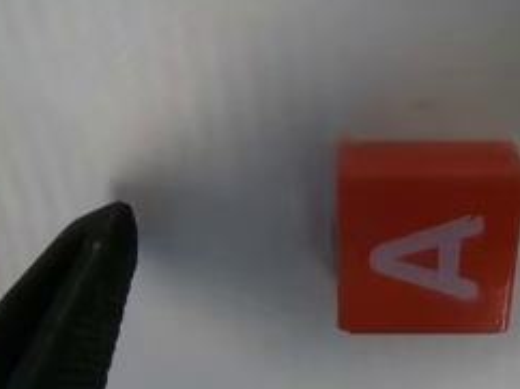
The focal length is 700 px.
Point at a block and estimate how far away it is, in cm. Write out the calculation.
Pixel: (428, 237)
Edges: (430, 142), (430, 332)
Size in pixels = 332 - 142 = 190 px
Physical size ≈ 3.1 cm
Depth = focal length × physical size / size in pixels = 700 × 3.1 / 190 = 11.4 cm
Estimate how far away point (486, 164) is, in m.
0.107
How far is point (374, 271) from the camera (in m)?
0.111
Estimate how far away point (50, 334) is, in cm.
8.9
